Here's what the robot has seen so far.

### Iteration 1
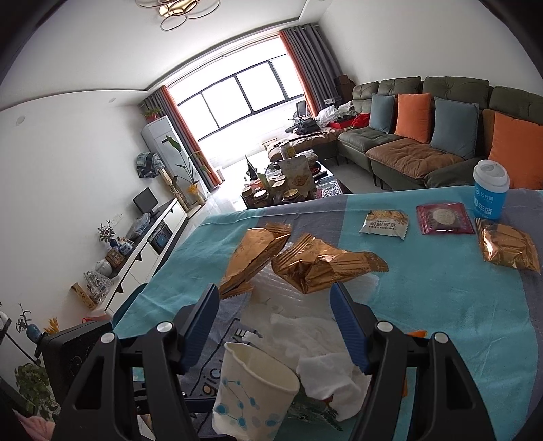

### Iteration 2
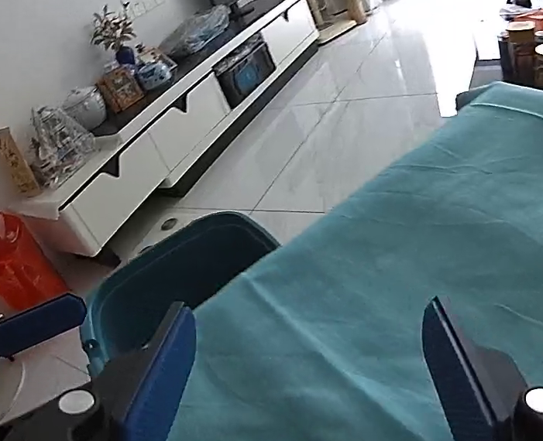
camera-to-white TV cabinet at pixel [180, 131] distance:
1.99 m.
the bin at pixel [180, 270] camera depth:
0.50 m.
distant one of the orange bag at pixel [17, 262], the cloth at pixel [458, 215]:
The orange bag.
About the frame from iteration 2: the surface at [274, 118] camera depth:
2.34 m.
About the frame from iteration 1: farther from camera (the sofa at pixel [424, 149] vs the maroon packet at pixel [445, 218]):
The sofa.
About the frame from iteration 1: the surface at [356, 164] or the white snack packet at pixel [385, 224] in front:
The white snack packet at pixel [385, 224].
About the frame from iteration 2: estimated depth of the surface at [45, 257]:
1.70 m.
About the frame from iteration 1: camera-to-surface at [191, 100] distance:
3.78 m.
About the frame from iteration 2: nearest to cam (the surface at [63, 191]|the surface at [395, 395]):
The surface at [395, 395].
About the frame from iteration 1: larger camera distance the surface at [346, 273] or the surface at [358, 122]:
The surface at [358, 122].
